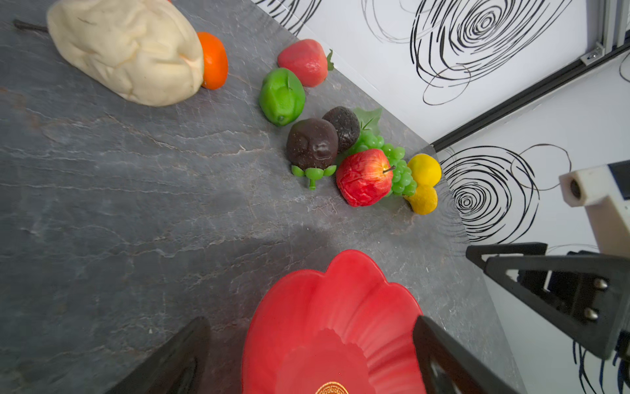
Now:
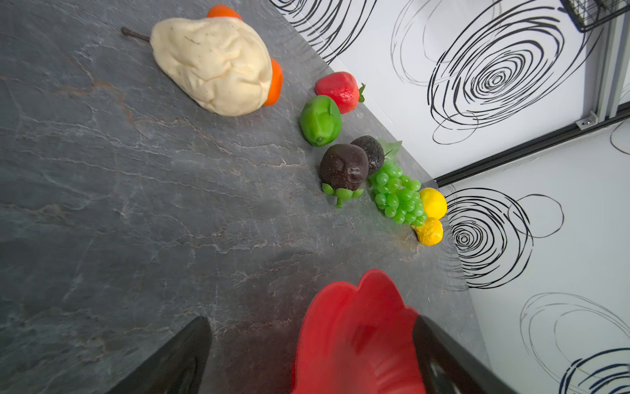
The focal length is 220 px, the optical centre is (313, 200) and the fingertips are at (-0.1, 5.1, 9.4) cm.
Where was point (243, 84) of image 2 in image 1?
[161, 65]
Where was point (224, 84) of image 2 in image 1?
[136, 68]
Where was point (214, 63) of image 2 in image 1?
[118, 45]
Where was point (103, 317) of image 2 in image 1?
[17, 348]
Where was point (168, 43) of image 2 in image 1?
[65, 30]
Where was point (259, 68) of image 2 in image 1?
[175, 44]
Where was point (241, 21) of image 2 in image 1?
out of view
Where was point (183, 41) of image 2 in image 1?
[78, 24]
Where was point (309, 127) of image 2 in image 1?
[267, 106]
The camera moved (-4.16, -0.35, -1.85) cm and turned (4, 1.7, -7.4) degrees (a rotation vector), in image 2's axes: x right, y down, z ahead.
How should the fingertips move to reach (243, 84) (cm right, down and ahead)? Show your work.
In image 1: (161, 65)
Lens distortion: small
Corrected for the turn = (161, 65) rotated by (-4, -1.7, 7.4) degrees = (175, 65)
Shift in x = 175 - 243 = -68 px
Pixels from centre = 175 - 313 = -138 px
Depth = (focal length * move right - pixels from centre * move ahead) / shift = (220 * (-4.16) - (-138) * (-1.85)) / (-68) = (-915.2 - 255.3) / (-68) = -1170.5 / (-68) = 17.2 cm
Right of the camera ≈ -5.4 cm
Down from the camera ≈ -8.5 cm
From the fingertips = (right, down, depth) - fingertips = (-5.4, -8.5, 17.2) - (-0.1, 5.1, 9.4) = (-5.3, -13.6, 7.8) cm
Would the fingertips close on that exact spot? no
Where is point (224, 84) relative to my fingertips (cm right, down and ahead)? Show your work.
In image 1: (136, 68)
Lens distortion: small
Corrected for the turn = (136, 68) rotated by (-4, -1.7, 7.4) degrees = (150, 64)
Shift in x = 150 - 224 = -74 px
Pixels from centre = 150 - 313 = -163 px
Depth = (focal length * move right - pixels from centre * move ahead) / shift = (220 * (-4.16) - (-163) * (-1.85)) / (-74) = (-915.2 - 301.55) / (-74) = -1216.75 / (-74) = 16.4 cm
Right of the camera ≈ -6.6 cm
Down from the camera ≈ -8.2 cm
From the fingertips = (right, down, depth) - fingertips = (-6.6, -8.2, 16.4) - (-0.1, 5.1, 9.4) = (-6.5, -13.3, 7.0) cm
Would the fingertips close on that exact spot? no
